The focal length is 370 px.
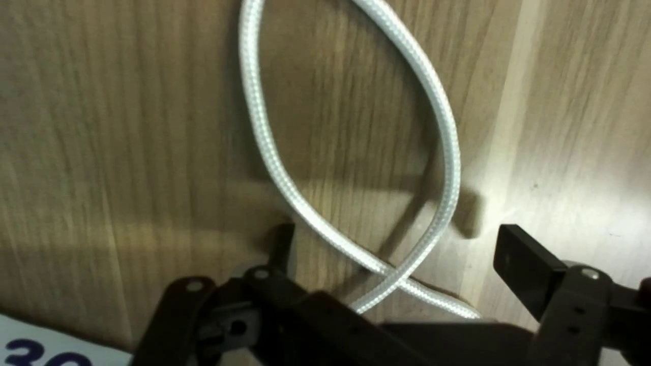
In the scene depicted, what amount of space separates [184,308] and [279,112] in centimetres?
7.7

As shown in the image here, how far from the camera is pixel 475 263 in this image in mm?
177

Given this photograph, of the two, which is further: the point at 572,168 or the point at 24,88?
the point at 572,168

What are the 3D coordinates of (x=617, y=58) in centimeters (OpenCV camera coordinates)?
(11.5, -5.0, 14.8)

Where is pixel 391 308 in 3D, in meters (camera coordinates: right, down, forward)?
(0.032, 0.060, 0.182)

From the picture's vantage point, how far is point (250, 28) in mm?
126

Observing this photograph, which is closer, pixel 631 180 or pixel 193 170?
pixel 193 170

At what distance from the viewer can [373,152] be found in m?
0.152

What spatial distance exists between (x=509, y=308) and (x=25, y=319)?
0.225 metres

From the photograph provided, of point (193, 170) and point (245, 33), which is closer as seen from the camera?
point (245, 33)

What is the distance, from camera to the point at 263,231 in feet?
0.520

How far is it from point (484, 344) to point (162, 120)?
0.126 m

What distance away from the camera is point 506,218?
169mm

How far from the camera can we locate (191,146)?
143 mm

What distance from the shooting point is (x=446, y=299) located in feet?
0.580

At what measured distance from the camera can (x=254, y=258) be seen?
163mm

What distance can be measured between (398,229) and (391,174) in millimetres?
26
